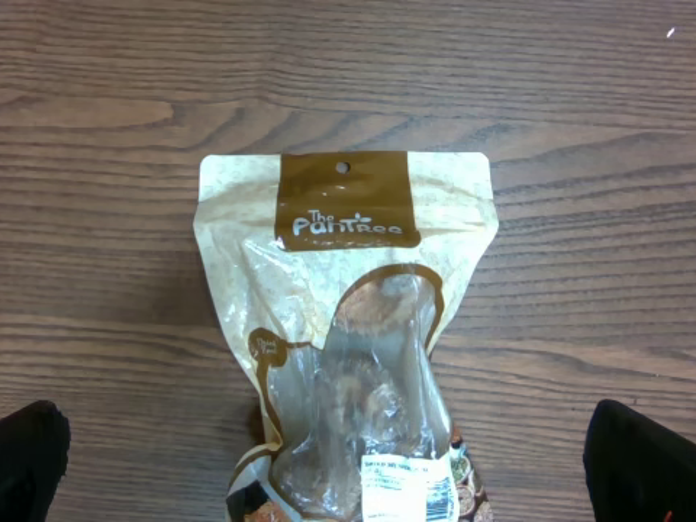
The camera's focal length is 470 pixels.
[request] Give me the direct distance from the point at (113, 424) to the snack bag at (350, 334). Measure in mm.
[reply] ~143 mm
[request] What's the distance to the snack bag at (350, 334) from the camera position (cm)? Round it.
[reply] ~23 cm
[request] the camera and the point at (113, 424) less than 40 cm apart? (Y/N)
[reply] Y
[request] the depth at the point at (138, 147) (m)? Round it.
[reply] ~0.25 m
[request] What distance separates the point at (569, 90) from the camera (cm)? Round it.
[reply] ~27 cm
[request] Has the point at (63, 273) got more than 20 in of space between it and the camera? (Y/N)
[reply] N
